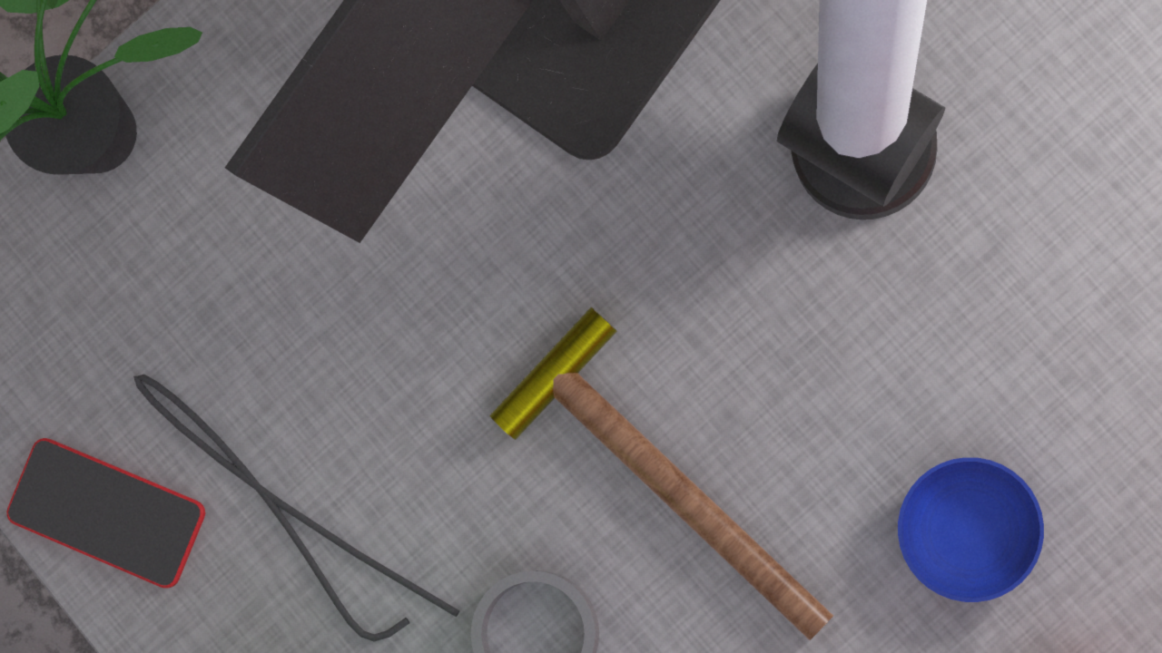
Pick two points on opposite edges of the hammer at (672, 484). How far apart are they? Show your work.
Real span ≈ 28.1 cm
Opposite edges: (540, 361), (823, 626)
Span in the image = √((823 - 540)² + (626 - 361)²) = 388 px
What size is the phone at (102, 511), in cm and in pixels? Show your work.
Real span ≈ 14.5 cm
Opposite edges: (20, 477), (191, 549)
Span in the image = √((191 - 20)² + (549 - 477)²) = 186 px
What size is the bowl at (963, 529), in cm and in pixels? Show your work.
Real span ≈ 10.2 cm
Opposite edges: (898, 529), (1043, 529)
Span in the image = 1043 - 898 = 145 px
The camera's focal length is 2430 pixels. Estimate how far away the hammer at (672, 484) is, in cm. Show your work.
Distance from the camera = focal length · real span / span in the image = 2430 · 28.1 / 388 = 176.0 cm
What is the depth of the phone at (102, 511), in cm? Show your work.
Distance from the camera = focal length · real span / span in the image = 2430 · 14.5 / 186 = 189.4 cm
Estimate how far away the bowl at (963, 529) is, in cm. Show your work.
Distance from the camera = focal length · real span / span in the image = 2430 · 10.2 / 145 = 170.9 cm
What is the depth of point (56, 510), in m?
1.845
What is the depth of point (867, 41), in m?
1.383
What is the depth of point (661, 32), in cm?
181.1
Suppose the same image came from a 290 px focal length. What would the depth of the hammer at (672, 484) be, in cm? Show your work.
Distance from the camera = focal length · real span / span in the image = 290 · 28.1 / 388 = 21.0 cm
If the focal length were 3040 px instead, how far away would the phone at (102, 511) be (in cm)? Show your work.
Distance from the camera = focal length · real span / span in the image = 3040 · 14.5 / 186 = 237.0 cm
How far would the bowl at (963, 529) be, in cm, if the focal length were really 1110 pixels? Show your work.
Distance from the camera = focal length · real span / span in the image = 1110 · 10.2 / 145 = 78.1 cm
